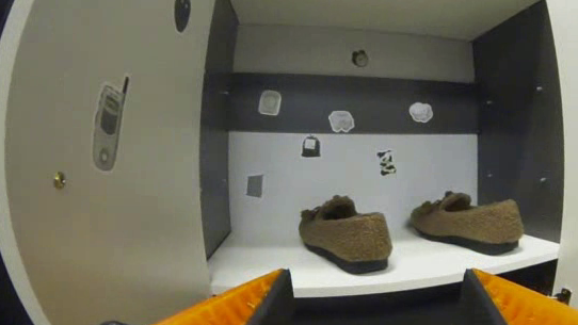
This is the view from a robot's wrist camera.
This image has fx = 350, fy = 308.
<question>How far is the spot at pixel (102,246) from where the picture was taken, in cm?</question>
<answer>The spot at pixel (102,246) sits about 15.7 cm away.</answer>
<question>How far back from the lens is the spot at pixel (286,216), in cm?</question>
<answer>Roughly 63.5 cm.</answer>
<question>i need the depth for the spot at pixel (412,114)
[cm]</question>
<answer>Maybe 60.4 cm.</answer>
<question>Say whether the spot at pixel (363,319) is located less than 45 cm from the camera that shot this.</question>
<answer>no</answer>
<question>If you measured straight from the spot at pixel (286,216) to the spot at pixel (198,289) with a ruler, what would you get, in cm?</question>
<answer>roughly 33.8 cm</answer>
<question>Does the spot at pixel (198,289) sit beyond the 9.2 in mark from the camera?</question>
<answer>yes</answer>
